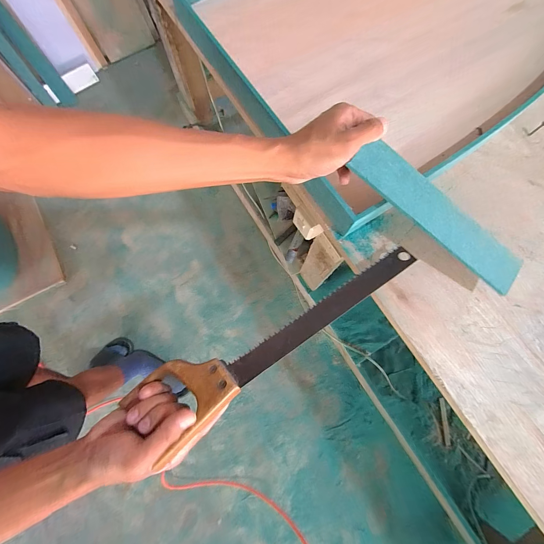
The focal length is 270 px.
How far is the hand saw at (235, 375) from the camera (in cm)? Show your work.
Opposite edges: (153, 467), (411, 254)
Real span: about 39.3 cm
Apparent span = sqrt((411 - 153)^2 + (467 - 254)^2) = 335 px
Depth = focal length * real span / apparent span = 270 * 39.3 / 335 = 31.7 cm
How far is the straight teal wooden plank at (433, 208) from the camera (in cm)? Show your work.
Opposite edges: (359, 150), (514, 281)
Real span: about 23.8 cm
Apparent span = sqrt((514 - 359)^2 + (281 - 150)^2) = 203 px
Depth = focal length * real span / apparent span = 270 * 23.8 / 203 = 31.7 cm
